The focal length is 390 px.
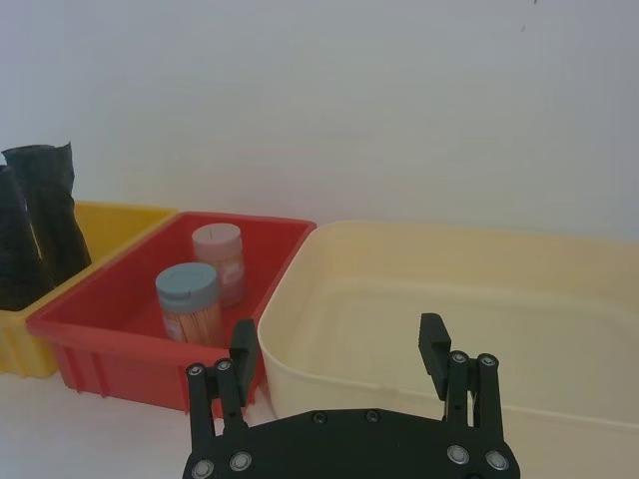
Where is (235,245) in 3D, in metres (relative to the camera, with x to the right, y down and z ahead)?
(-0.089, 0.007, 0.407)

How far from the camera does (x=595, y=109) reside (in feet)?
1.294

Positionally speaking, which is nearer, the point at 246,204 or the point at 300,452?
the point at 300,452

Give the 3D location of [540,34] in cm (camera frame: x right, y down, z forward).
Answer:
(21.3, -20.0, 37.8)

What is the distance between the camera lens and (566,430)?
0.652 feet

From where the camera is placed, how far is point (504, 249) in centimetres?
42.7

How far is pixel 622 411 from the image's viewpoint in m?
0.308

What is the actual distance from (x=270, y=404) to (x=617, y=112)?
43.2 cm

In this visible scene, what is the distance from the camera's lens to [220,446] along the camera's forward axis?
10.3cm

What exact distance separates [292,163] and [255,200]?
77 millimetres

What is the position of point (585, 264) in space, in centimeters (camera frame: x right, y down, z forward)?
(28.0, 2.7, 41.2)

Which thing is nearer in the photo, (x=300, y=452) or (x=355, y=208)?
(x=300, y=452)

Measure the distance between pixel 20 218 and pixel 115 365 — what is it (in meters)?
0.183

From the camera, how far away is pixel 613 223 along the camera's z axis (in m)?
0.441

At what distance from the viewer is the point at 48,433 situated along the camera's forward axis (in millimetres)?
289

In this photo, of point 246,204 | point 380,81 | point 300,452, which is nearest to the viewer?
point 300,452

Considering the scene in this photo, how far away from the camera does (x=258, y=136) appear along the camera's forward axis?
1.684 ft

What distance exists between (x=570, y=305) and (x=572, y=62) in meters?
0.248

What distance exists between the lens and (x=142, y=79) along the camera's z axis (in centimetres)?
51.8

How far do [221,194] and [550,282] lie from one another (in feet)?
1.408

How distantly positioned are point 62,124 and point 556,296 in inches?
27.20

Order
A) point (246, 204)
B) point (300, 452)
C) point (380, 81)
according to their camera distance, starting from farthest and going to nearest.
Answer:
point (246, 204) > point (380, 81) > point (300, 452)

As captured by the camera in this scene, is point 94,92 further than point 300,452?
Yes
